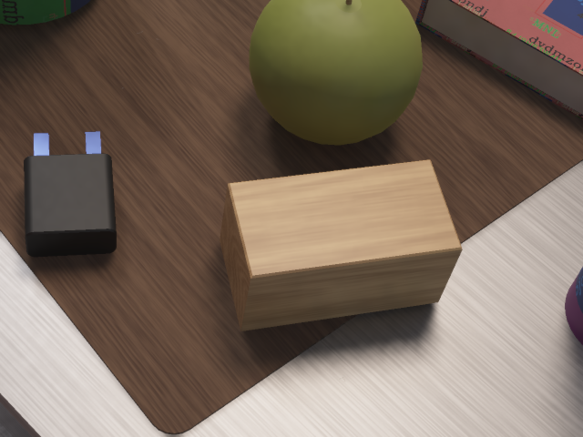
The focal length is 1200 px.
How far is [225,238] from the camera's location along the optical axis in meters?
0.498

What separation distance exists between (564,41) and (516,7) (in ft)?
0.093

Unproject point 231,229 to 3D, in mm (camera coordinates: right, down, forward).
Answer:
(-24, 5, 481)

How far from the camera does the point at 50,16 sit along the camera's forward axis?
560mm

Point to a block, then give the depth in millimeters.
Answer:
(337,243), 467 millimeters

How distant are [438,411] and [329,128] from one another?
127 millimetres

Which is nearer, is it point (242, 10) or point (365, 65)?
point (365, 65)

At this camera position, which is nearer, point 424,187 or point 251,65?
point 424,187

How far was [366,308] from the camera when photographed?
19.61 inches

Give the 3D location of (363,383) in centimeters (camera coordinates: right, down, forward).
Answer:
(2.9, 6.7, 48.6)

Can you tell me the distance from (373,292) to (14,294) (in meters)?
0.146

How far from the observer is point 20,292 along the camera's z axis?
49.0 cm

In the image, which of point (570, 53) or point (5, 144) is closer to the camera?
point (5, 144)

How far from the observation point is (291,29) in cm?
50.1

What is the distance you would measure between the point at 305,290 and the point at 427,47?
0.174m

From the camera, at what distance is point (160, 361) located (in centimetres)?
47.8

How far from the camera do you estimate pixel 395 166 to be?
1.614ft

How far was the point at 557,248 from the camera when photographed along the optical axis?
535 mm
